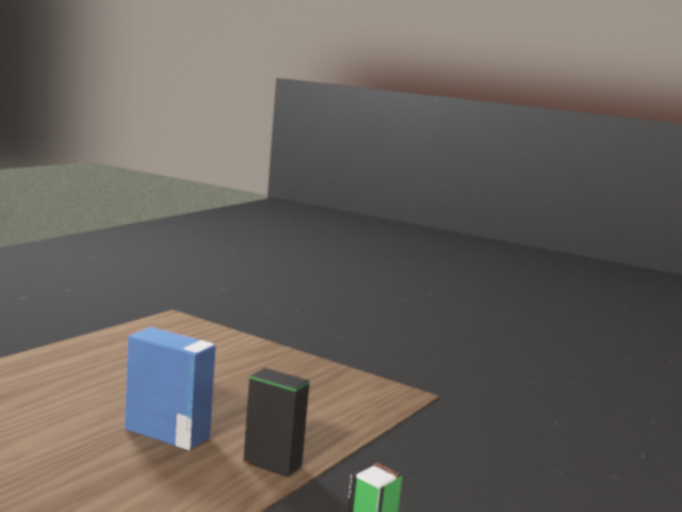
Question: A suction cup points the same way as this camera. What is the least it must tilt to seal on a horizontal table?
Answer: Roughly 77 deg

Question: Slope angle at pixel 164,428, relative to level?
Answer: Roughly 90 deg

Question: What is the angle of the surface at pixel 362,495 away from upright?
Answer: Roughly 0 deg

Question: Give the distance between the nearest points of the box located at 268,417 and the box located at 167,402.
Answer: Roughly 3 cm

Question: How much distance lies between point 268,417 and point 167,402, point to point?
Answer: Roughly 6 cm

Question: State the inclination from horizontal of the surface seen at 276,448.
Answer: Roughly 90 deg

